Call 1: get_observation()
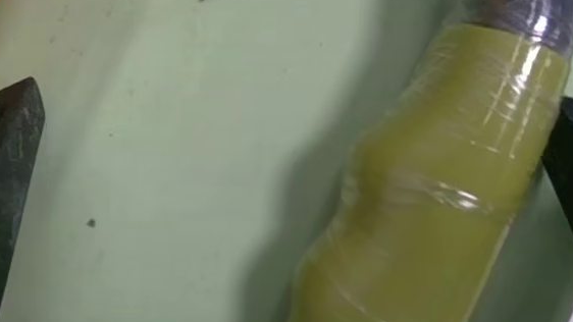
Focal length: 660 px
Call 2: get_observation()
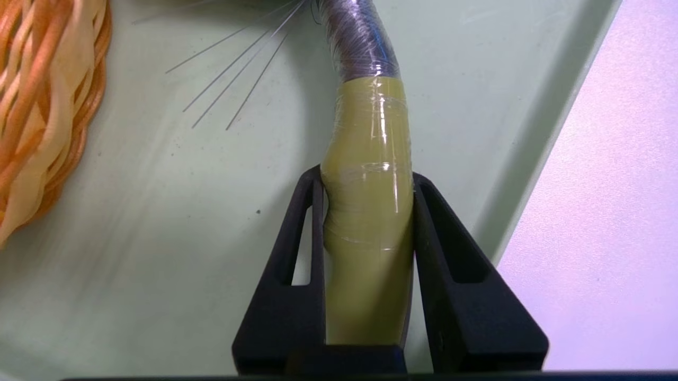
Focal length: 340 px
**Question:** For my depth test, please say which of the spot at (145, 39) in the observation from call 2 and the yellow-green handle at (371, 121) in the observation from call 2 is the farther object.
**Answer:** the spot at (145, 39) in the observation from call 2

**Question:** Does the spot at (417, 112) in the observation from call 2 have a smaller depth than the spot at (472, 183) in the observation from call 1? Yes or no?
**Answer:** no

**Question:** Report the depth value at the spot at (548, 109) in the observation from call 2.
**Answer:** 5.2 inches

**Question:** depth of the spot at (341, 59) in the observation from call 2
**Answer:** 4.3 inches

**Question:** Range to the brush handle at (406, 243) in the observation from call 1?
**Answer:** 4.0 inches

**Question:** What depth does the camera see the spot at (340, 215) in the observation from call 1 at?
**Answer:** 4.3 inches

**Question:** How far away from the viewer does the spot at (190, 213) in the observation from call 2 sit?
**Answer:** 5.1 inches

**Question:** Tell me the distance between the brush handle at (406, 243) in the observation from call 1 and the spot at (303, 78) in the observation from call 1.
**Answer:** 1.6 inches

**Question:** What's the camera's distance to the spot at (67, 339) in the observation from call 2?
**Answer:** 5.0 inches

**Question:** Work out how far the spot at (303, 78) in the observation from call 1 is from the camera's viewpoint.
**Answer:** 5.0 inches

